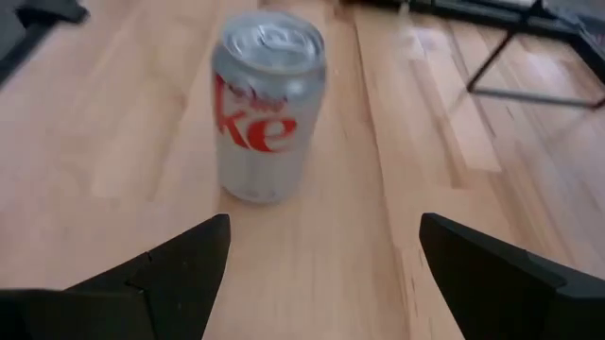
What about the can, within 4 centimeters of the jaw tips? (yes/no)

no

